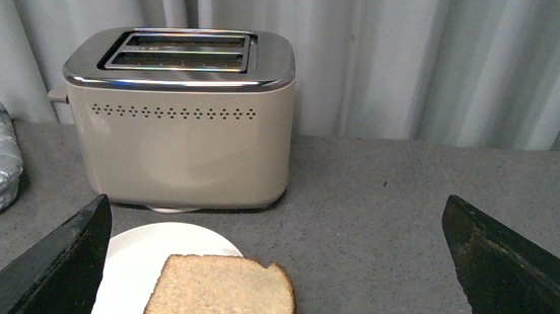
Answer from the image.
The span of the toaster from edge to edge is 23.7 centimeters.
The distance between the lens and the bread is 36.4 centimeters.
